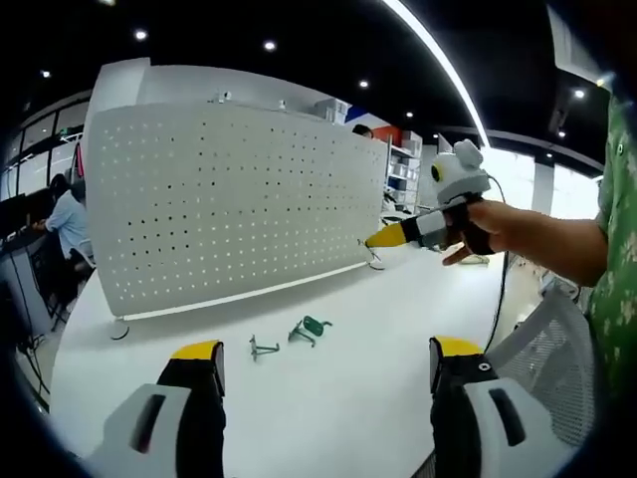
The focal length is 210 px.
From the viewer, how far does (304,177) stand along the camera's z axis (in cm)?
42.1

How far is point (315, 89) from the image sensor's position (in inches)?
112.35

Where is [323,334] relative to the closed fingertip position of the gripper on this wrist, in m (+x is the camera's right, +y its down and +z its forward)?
(0.003, 0.101, 0.208)

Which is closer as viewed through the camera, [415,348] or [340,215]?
[415,348]

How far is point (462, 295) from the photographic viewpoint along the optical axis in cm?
47.8

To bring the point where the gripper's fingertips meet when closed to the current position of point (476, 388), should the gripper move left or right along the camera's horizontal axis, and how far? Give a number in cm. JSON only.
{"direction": "right", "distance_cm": 6.0}

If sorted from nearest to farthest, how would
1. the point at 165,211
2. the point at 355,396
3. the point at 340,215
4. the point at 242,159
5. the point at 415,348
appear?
the point at 355,396 < the point at 165,211 < the point at 415,348 < the point at 242,159 < the point at 340,215

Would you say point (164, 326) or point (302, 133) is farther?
point (302, 133)

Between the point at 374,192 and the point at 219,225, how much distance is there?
0.426m

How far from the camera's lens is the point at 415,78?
2.387 metres

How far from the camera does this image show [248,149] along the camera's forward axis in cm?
32.8

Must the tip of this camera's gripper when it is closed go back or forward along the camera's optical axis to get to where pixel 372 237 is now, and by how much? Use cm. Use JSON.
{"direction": "forward", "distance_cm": 12.1}

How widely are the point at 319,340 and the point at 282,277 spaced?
18.5 cm

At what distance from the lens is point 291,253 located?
45.7 cm

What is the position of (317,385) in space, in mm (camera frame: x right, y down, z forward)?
(-9, 184, 228)

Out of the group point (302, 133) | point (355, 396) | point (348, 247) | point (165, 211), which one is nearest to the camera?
point (355, 396)

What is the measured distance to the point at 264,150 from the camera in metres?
0.347

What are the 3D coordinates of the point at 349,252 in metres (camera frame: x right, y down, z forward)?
(0.073, 0.023, 0.586)

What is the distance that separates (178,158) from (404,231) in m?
0.345

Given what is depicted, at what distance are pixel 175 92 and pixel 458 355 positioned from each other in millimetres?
3061

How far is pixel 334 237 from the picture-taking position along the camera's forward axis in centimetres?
52.9

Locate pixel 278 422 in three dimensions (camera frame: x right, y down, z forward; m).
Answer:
(-0.051, 0.198, 0.167)

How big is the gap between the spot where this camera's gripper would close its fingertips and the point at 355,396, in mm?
173

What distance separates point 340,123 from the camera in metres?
2.746

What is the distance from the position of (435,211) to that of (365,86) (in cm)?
395.5

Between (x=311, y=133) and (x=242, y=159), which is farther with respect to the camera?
(x=311, y=133)

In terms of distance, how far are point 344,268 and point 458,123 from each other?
5.231 meters
